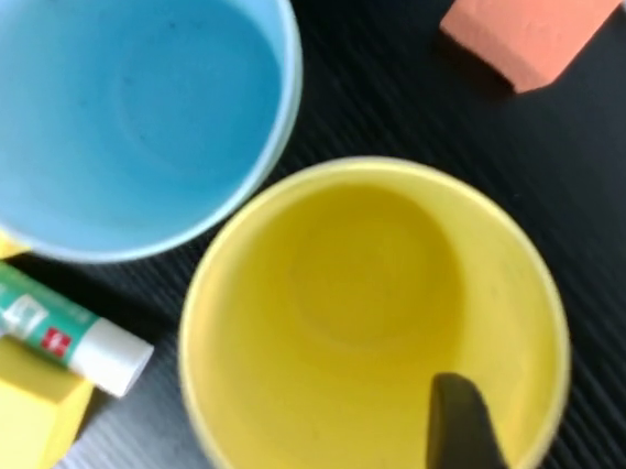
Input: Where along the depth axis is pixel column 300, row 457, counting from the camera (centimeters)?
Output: 17.4 cm.
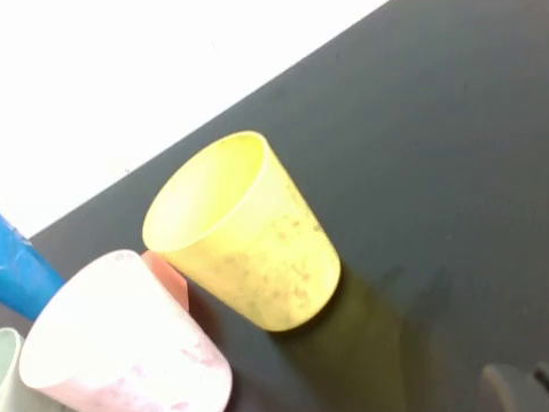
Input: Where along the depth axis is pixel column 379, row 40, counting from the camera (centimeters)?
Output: 49.4 cm.
